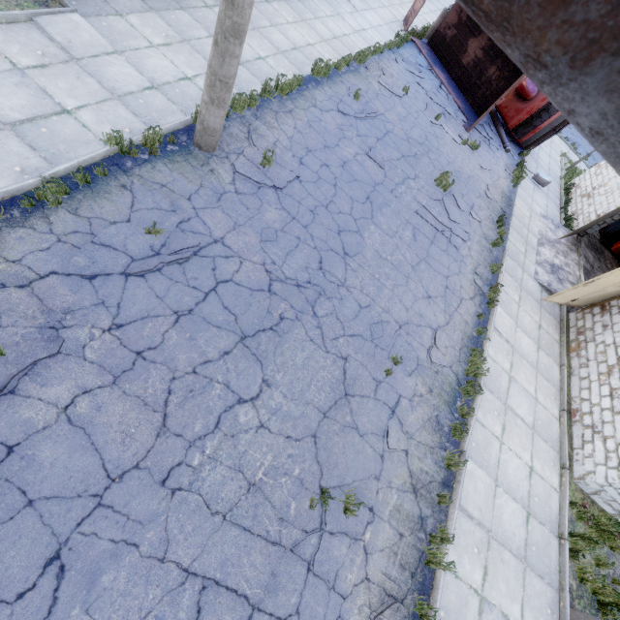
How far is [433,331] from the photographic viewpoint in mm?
7637

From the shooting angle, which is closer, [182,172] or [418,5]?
[182,172]

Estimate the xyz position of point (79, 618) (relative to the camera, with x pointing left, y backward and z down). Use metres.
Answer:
(2.39, -3.21, 3.20)

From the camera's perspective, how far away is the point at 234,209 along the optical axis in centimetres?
633

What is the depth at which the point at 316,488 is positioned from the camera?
15.9 ft

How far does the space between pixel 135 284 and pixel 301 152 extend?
557 cm

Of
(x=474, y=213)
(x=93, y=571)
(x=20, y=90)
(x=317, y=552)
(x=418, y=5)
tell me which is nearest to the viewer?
(x=93, y=571)

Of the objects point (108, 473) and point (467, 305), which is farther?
point (467, 305)

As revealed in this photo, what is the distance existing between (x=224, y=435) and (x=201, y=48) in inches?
366

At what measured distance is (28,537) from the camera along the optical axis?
10.8ft

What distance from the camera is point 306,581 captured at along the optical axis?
4273mm

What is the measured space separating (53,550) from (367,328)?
5645mm

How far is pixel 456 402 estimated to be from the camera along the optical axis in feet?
23.0

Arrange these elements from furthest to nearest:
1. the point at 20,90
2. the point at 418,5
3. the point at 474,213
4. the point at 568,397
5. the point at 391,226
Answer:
1. the point at 418,5
2. the point at 474,213
3. the point at 568,397
4. the point at 391,226
5. the point at 20,90

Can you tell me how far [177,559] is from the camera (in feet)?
12.2

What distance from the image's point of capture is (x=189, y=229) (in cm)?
566

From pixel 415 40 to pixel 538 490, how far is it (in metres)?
20.4

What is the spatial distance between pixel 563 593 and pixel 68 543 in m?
8.68

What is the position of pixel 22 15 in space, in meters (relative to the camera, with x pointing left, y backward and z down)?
(5.32, -5.75, -5.45)

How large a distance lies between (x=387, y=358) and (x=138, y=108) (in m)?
7.22

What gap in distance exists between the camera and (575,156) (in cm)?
2342

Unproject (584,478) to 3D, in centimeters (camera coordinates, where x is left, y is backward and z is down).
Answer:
(-676, -763, 414)

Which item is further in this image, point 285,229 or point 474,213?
point 474,213
